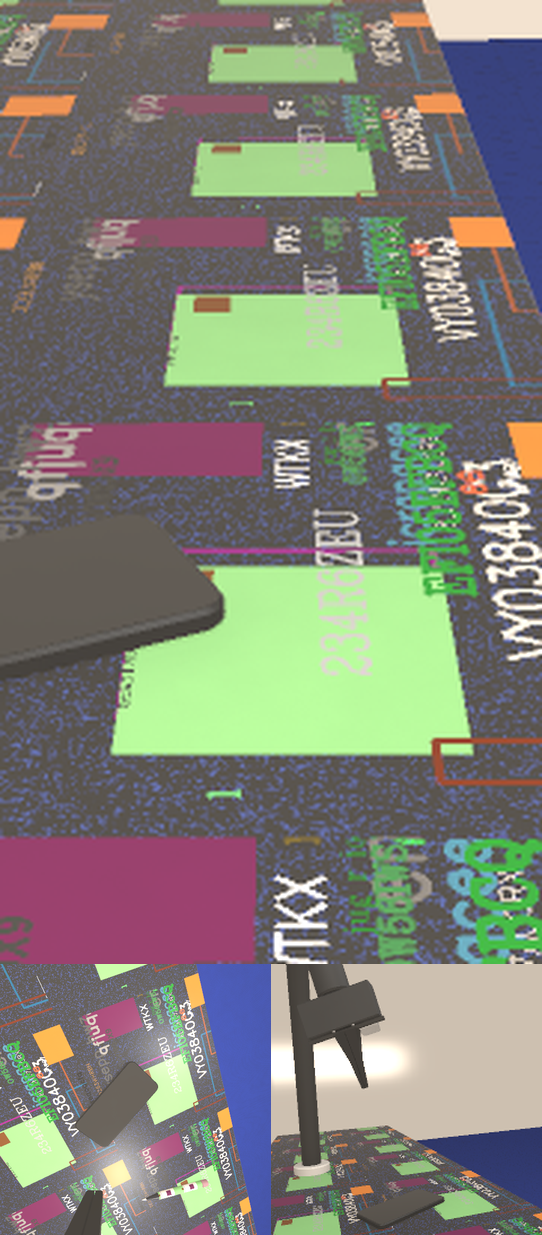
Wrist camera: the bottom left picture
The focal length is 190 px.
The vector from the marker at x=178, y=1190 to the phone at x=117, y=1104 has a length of 22.8 cm.
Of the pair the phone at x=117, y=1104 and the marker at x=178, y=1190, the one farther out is the marker.
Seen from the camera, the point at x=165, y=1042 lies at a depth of 33.1 cm.
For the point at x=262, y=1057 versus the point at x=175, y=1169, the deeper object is the point at x=262, y=1057.
